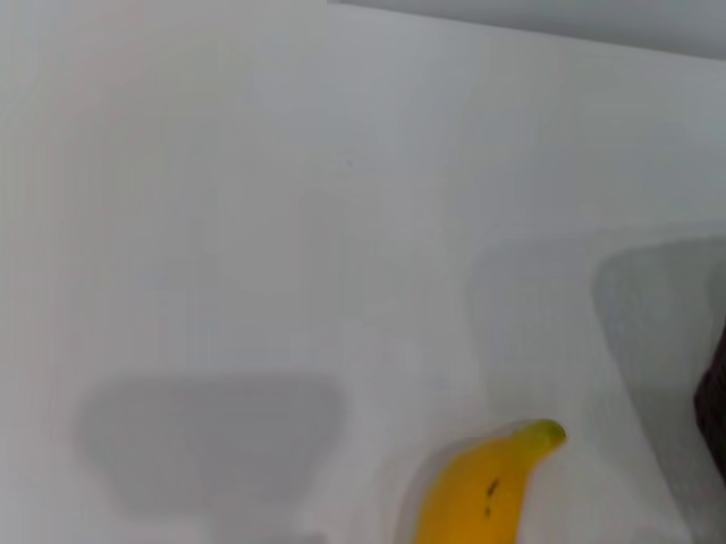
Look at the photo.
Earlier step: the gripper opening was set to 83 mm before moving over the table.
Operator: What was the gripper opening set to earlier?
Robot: 83 mm
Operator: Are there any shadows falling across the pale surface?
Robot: Yes, several soft grey shadows fall across it.
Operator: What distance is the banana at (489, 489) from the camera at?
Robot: about 25.3 centimeters
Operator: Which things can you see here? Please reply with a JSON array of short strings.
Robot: ["banana", "dark object at the right edge", "white surface"]
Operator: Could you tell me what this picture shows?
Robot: A yellow banana with a greenish tip lies partly in view on a plain white surface, with soft shadows around it and a dark object at the right edge.
